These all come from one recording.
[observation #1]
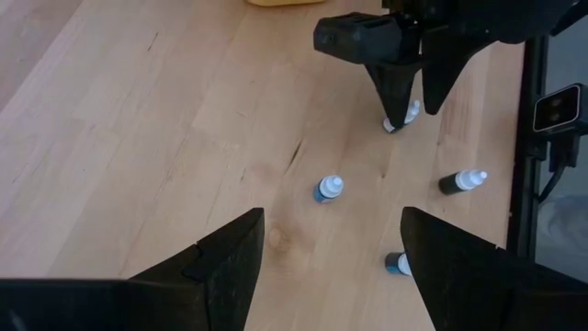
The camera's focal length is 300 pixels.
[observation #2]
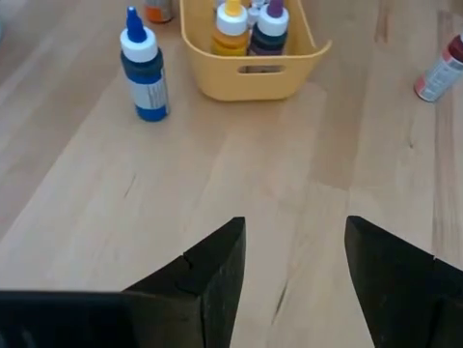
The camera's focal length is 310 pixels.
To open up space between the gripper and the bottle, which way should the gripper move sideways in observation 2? left
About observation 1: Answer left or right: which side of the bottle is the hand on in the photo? left
